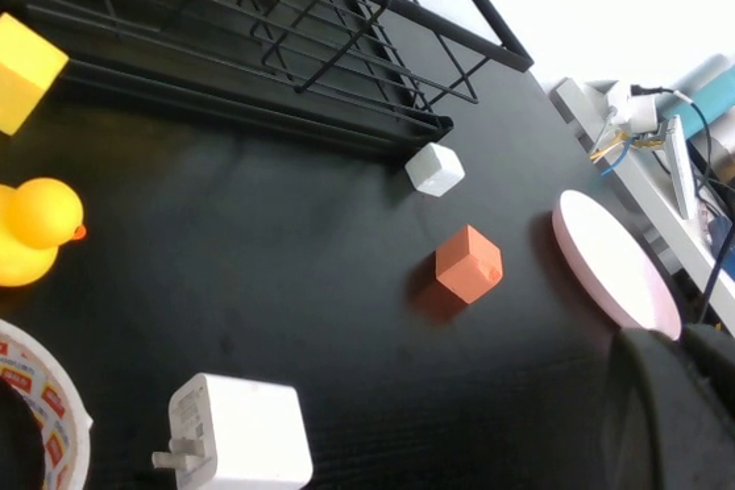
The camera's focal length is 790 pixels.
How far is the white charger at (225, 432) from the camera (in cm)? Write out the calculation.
True size ≈ 5.8 cm
Edges: (171, 432), (304, 432)
Size in pixels = 304 - 171 = 133 px
Distance from the camera = focal length · true size / size in pixels = 790 · 5.8 / 133 = 34.5 cm
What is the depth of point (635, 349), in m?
0.103
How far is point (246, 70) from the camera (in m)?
0.540
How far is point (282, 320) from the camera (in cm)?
44.3
